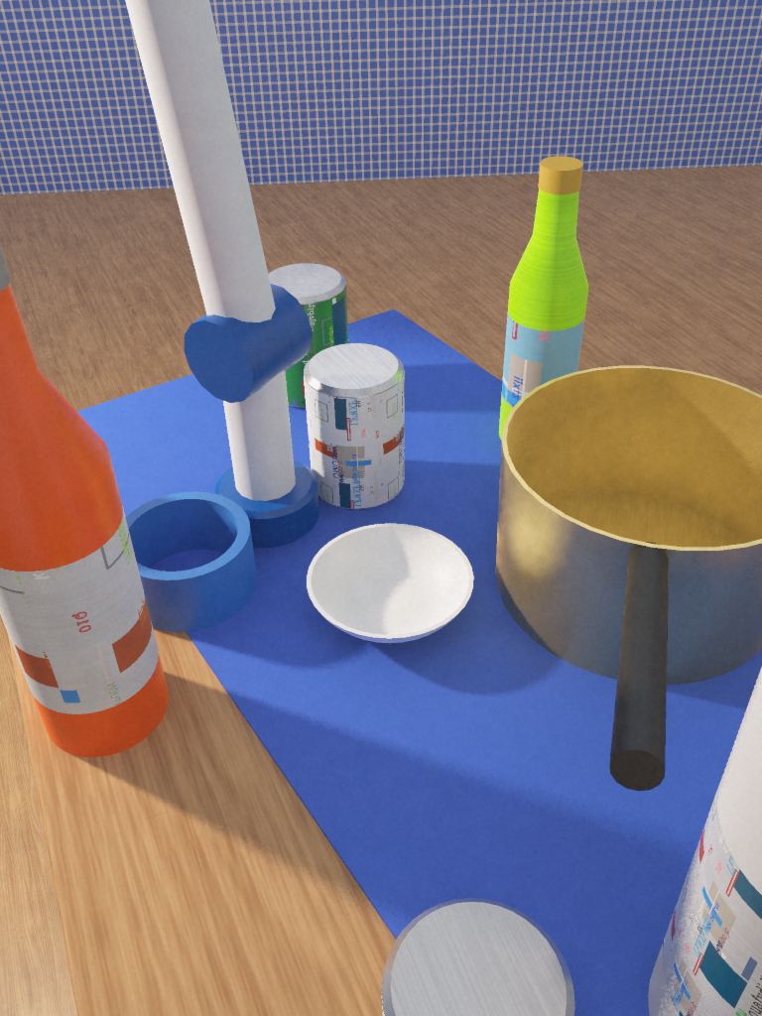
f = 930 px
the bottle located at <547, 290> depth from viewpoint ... 689 millimetres
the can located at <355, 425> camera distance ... 670 millimetres
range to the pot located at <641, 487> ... 722 millimetres
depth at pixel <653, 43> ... 3342 millimetres
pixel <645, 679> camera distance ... 411 millimetres
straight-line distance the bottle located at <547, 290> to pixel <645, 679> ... 366 millimetres
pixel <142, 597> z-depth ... 525 millimetres
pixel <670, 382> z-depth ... 664 millimetres
